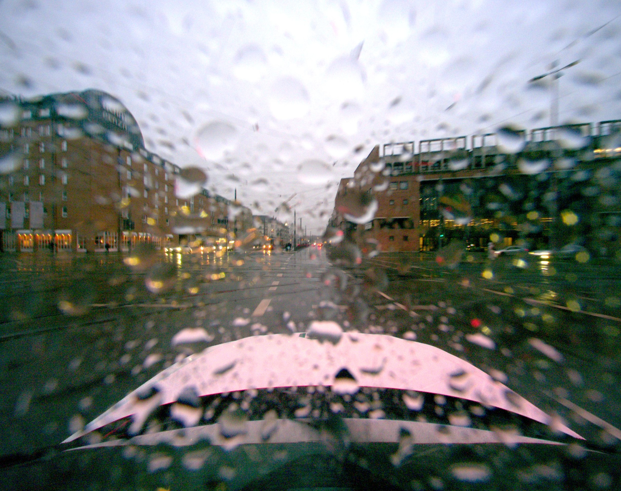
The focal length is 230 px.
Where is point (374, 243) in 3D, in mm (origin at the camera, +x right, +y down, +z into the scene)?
(11502, -35, 45022)

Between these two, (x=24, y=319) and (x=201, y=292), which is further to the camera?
(x=201, y=292)

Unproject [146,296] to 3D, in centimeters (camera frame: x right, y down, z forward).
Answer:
(-506, 156, 697)

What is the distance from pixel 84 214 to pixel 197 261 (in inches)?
803

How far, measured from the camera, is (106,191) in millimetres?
41672

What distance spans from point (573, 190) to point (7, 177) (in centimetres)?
7688

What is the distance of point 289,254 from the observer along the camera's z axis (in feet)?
122

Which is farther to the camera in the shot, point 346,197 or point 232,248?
point 346,197

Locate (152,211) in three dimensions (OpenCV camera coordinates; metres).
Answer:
(-36.89, -7.26, 52.86)

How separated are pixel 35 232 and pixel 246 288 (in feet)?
183

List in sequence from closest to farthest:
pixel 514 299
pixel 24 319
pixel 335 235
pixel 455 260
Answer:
pixel 24 319
pixel 514 299
pixel 455 260
pixel 335 235

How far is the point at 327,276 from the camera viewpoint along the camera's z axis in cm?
1136

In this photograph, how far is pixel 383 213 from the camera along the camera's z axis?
4341 cm

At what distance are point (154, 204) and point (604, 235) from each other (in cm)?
8316

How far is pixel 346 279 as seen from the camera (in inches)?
395

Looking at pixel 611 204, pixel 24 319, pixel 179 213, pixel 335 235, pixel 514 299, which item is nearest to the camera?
pixel 24 319

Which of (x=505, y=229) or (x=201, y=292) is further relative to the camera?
(x=505, y=229)

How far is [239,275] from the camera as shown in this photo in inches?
457

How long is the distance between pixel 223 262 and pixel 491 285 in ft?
126

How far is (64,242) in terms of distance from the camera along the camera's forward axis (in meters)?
39.5

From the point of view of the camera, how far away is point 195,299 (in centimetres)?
671

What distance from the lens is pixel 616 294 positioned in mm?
6766

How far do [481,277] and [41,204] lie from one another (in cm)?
5469
